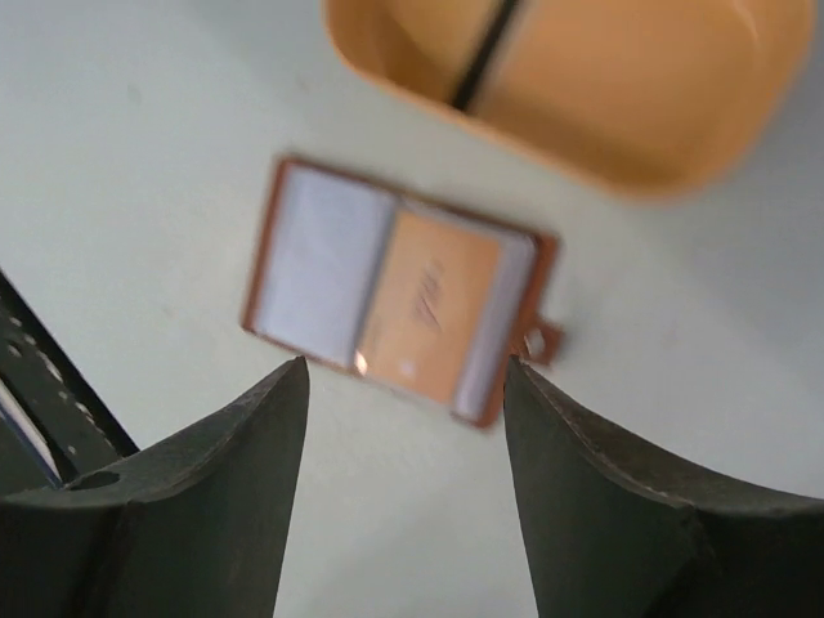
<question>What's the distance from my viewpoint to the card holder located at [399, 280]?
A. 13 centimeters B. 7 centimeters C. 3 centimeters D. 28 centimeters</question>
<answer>D. 28 centimeters</answer>
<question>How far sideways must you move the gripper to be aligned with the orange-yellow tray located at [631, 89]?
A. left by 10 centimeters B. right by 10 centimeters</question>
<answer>B. right by 10 centimeters</answer>
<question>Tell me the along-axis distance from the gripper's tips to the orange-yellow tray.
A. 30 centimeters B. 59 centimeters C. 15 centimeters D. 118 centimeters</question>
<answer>C. 15 centimeters</answer>
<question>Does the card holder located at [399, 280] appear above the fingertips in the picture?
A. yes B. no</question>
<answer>A. yes</answer>
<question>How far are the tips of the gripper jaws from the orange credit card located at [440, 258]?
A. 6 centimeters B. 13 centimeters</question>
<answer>B. 13 centimeters</answer>
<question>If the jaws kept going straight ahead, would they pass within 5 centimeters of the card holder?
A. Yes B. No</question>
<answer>B. No</answer>
